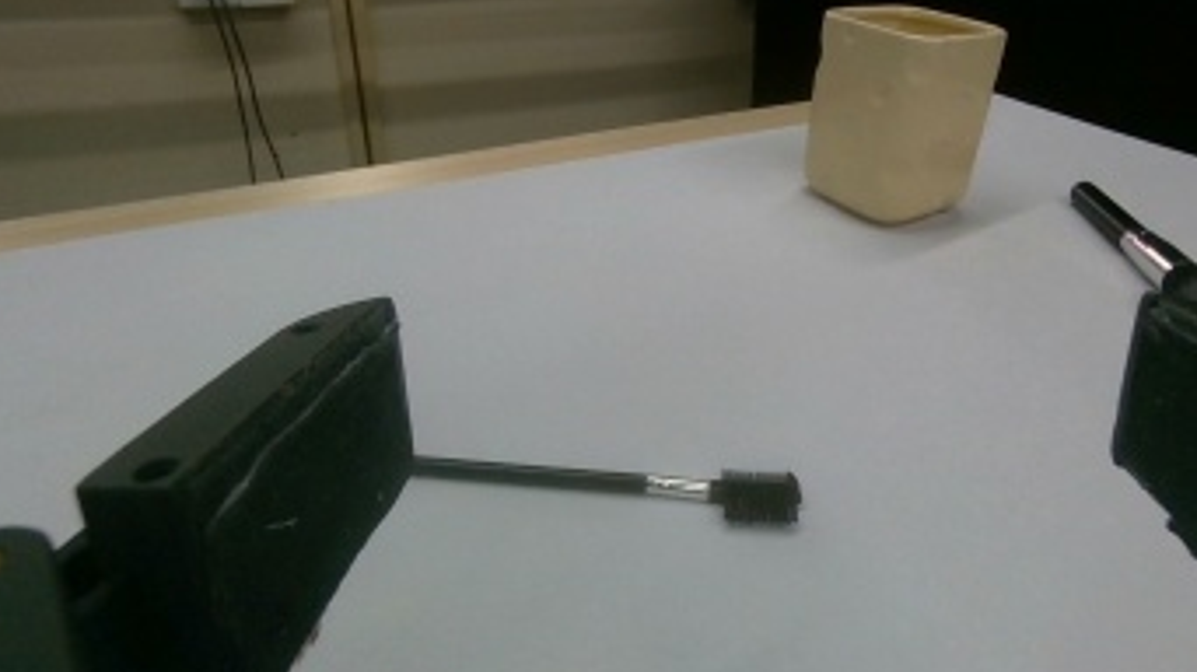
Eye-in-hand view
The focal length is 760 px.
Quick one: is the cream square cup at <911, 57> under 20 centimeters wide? yes
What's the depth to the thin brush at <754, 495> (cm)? about 24.2 centimeters
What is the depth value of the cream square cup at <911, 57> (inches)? about 15.3 inches
